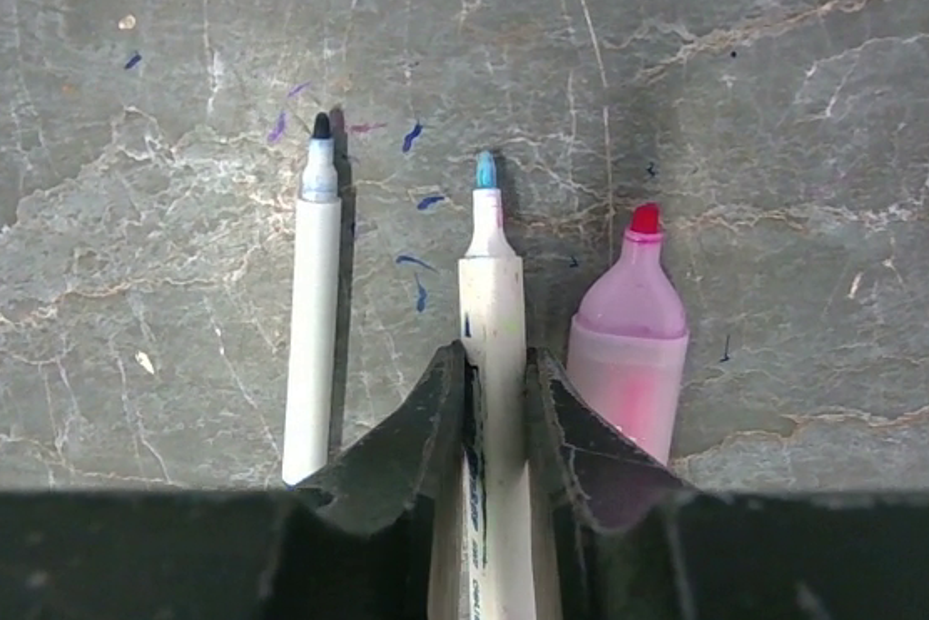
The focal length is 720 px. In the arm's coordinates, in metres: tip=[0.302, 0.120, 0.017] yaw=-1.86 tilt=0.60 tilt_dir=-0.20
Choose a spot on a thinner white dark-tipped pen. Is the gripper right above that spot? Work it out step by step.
Thinner white dark-tipped pen: pixel (314, 294)
Spot straight below the gripper: (498, 361)
Offset right in the image ≈ -0.039 m
Offset up in the image ≈ 0.012 m
Image right, in the arm's axes = (cos(yaw), sin(yaw)) = (cos(-1.86), sin(-1.86)) = (-0.285, -0.958)
Image up, in the arm's axes = (-sin(yaw), cos(yaw)) = (0.958, -0.285)
Move = offset right × image right + offset up × image up = -0.039 × (-0.285, -0.958) + 0.012 × (0.958, -0.285) = (0.023, 0.034) m
Goal = tip + move = (0.302, 0.120) + (0.023, 0.034) = (0.325, 0.154) m
Distance to move = √(0.023² + 0.034²) = 0.041 m
Lined up (within 0.02 m)? 0.041 ≥ 0.02, so no
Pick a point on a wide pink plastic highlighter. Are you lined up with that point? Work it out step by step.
Wide pink plastic highlighter: pixel (629, 345)
Spot straight below the gripper: (498, 361)
Offset right in the image ≈ 0.026 m
Offset up in the image ≈ 0.005 m
Image right, in the arm's axes = (cos(yaw), sin(yaw)) = (cos(-1.86), sin(-1.86)) = (-0.285, -0.958)
Image up, in the arm's axes = (-sin(yaw), cos(yaw)) = (0.958, -0.285)
Move = offset right × image right + offset up × image up = 0.026 × (-0.285, -0.958) + 0.005 × (0.958, -0.285) = (-0.003, -0.026) m
Goal = tip + move = (0.302, 0.120) + (-0.003, -0.026) = (0.299, 0.094) m
Distance to move = √((-0.003)² + (-0.026)²) = 0.026 m
Lined up (within 0.02 m)? 0.026 ≥ 0.02, so no
